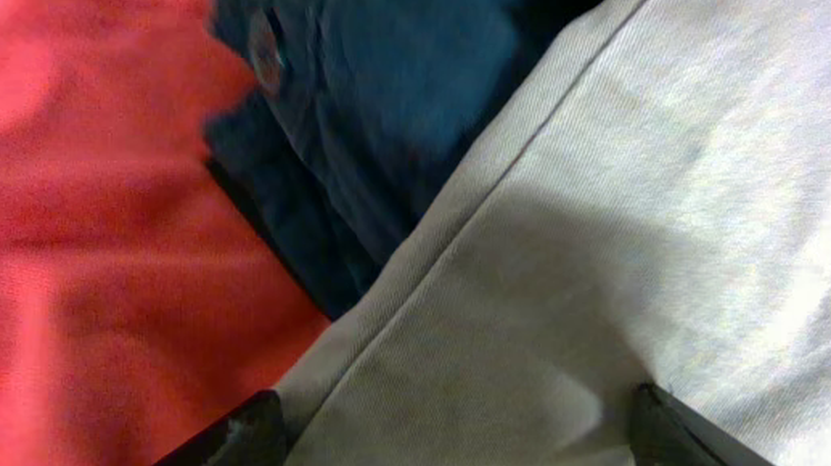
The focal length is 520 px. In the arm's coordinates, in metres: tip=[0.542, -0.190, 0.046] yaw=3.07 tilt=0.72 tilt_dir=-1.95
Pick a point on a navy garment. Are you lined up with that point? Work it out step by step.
Navy garment: at (418, 32)
Going straight down, the gripper lands at: (452, 432)
Offset right in the picture ≈ -0.012 m
Offset up in the picture ≈ 0.071 m
Picture right, in the arm's axes = (cos(yaw), sin(yaw)) = (cos(3.07), sin(3.07)) = (-0.997, 0.072)
Picture up, in the arm's axes = (-sin(yaw), cos(yaw)) = (-0.072, -0.997)
Move = offset right × picture right + offset up × picture up = -0.012 × (-0.997, 0.072) + 0.071 × (-0.072, -0.997) = (0.007, -0.072) m
New position = tip + move = (0.542, -0.190) + (0.007, -0.072) = (0.549, -0.262) m
Length of the move = √(0.007² + (-0.072)²) = 0.072 m
Lined up (within 0.02 m)? 0.072 ≥ 0.02, so no
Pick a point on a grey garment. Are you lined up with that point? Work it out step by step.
Grey garment: at (693, 233)
Going straight down, the gripper lands at: (452, 432)
Offset right in the picture ≈ 0.040 m
Offset up in the picture ≈ 0.036 m
Picture right, in the arm's axes = (cos(yaw), sin(yaw)) = (cos(3.07), sin(3.07)) = (-0.997, 0.072)
Picture up, in the arm's axes = (-sin(yaw), cos(yaw)) = (-0.072, -0.997)
Move = offset right × picture right + offset up × picture up = 0.040 × (-0.997, 0.072) + 0.036 × (-0.072, -0.997) = (-0.042, -0.033) m
New position = tip + move = (0.542, -0.190) + (-0.042, -0.033) = (0.500, -0.223) m
Length of the move = √((-0.042)² + (-0.033)²) = 0.053 m
Lined up (within 0.02 m)? 0.053 ≥ 0.02, so no
